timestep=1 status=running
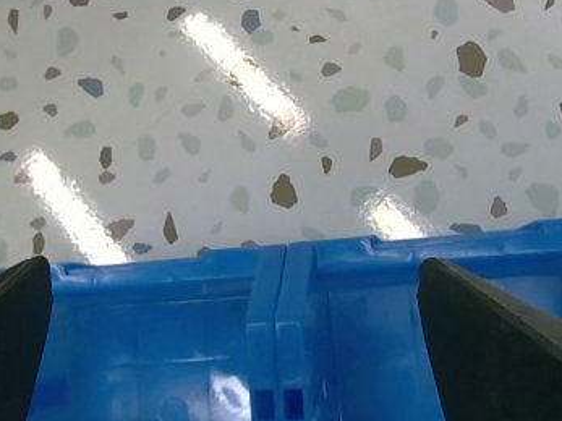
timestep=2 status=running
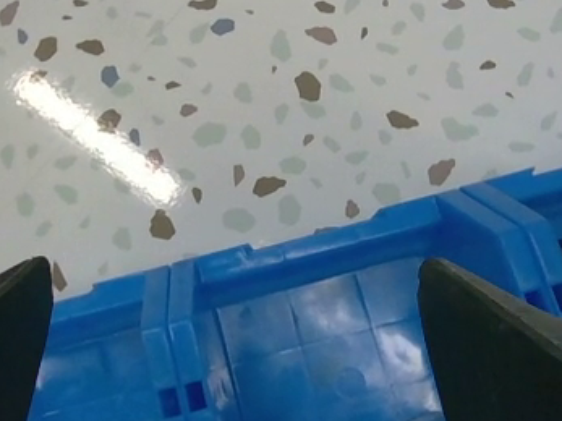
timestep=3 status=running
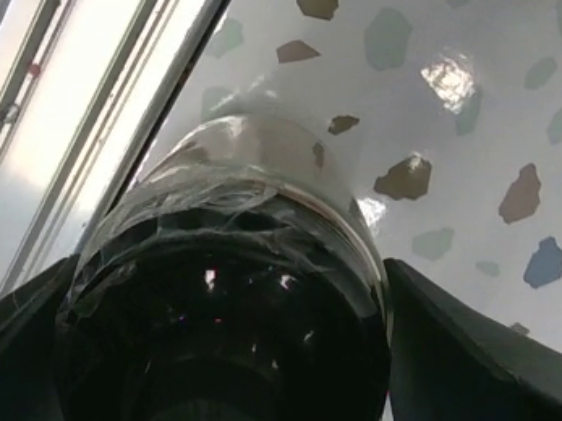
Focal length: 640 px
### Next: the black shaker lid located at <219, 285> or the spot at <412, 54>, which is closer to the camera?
the black shaker lid located at <219, 285>

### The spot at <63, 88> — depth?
21.3 cm

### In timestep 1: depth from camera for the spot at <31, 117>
39.4 cm

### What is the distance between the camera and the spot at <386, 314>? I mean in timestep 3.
12.8 cm

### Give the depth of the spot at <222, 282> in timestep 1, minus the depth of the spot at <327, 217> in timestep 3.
18.6 cm

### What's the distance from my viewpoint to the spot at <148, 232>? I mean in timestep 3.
10.4 cm

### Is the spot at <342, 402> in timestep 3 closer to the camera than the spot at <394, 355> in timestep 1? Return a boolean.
true

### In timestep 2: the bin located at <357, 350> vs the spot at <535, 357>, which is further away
the bin located at <357, 350>

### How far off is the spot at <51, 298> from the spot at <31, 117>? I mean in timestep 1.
27.7 cm

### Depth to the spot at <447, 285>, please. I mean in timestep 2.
13.1 cm

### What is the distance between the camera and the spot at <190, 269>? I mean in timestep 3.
9.9 cm

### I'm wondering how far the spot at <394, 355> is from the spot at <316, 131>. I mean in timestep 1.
12.9 cm

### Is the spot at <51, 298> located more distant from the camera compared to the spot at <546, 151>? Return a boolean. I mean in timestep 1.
false

